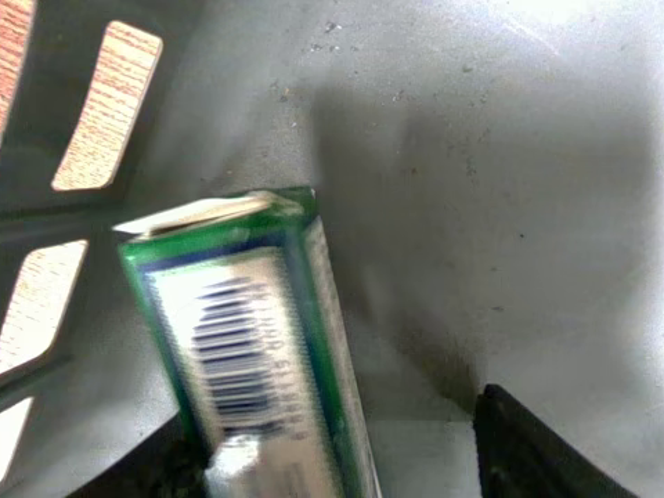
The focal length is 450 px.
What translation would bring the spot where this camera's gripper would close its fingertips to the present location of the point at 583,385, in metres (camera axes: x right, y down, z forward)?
(0.051, -0.004, 0.001)

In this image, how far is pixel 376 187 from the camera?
9.2 cm

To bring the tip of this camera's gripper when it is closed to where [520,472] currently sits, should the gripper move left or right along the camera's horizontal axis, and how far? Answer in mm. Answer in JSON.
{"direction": "right", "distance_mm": 26}

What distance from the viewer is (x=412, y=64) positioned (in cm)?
8.4

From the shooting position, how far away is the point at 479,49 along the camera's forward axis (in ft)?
0.270

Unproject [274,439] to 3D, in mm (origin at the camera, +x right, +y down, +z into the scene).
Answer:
(-8, 28, 66)

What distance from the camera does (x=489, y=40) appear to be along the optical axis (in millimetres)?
82

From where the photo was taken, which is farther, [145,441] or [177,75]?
[177,75]

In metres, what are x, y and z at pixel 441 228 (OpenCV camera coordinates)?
(0.023, -0.004, 0.092)

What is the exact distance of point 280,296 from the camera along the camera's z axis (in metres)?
0.061

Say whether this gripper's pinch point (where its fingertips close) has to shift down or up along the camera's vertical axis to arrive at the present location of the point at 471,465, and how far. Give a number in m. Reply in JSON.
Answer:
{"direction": "down", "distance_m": 0.018}

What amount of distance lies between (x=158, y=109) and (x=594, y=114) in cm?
8.6

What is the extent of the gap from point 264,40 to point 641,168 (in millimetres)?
77

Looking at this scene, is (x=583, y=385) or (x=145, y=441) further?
(x=583, y=385)

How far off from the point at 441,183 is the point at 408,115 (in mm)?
15

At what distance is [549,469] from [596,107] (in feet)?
0.213

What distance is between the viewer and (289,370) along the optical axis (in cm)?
6.4

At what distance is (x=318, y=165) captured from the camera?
9.2 cm

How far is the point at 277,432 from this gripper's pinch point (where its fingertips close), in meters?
0.033

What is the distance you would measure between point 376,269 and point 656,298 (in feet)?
0.192

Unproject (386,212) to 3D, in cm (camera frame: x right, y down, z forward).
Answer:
(1.1, -0.8, 9.3)

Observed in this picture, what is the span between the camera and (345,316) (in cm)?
10.0

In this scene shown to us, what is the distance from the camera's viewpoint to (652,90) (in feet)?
0.262

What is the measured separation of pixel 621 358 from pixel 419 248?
50 millimetres

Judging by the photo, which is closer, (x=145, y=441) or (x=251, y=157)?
(x=145, y=441)
